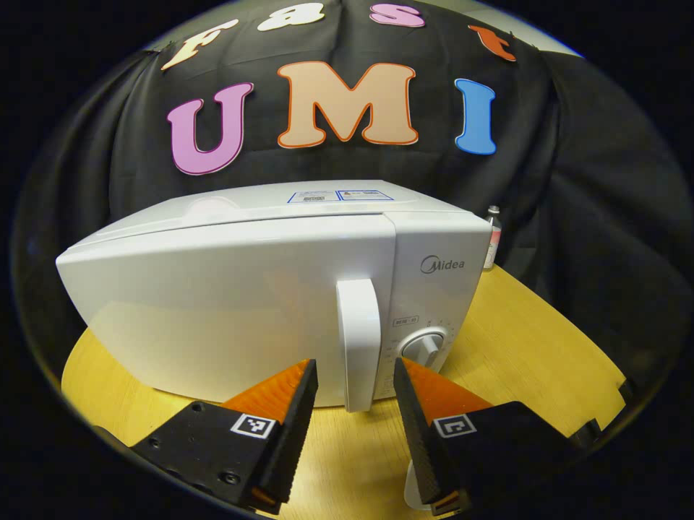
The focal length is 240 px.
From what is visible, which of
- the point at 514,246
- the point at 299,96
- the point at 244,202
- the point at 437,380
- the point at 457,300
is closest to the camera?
the point at 437,380

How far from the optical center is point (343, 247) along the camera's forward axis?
12.0 cm

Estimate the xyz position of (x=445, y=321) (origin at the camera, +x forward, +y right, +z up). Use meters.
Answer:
(0.162, 0.076, -0.054)

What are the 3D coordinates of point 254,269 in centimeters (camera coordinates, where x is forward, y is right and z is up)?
(12.0, -5.1, -0.6)

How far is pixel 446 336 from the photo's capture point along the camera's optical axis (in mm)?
169

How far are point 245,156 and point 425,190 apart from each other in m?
0.481

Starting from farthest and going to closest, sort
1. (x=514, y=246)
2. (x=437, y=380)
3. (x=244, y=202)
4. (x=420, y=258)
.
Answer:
(x=514, y=246)
(x=244, y=202)
(x=420, y=258)
(x=437, y=380)

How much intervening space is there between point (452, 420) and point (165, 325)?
0.200 meters

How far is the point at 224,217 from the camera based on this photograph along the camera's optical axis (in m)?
0.136

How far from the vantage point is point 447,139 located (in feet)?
1.556

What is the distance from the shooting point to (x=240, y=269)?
119mm

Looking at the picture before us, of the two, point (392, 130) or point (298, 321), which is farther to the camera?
point (392, 130)

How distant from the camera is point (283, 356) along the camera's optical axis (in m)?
0.156

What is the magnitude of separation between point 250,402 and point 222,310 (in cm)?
7.2

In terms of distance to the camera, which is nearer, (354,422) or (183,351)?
(183,351)

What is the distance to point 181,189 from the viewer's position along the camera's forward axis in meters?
0.538

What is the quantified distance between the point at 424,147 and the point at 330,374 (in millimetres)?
575

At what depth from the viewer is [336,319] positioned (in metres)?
0.144

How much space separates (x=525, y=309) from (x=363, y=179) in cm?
51.0

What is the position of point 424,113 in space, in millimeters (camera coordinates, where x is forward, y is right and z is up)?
(443, 189, 417)

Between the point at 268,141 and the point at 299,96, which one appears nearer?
the point at 299,96

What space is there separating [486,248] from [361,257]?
8.7 cm

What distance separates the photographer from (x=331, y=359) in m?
0.165
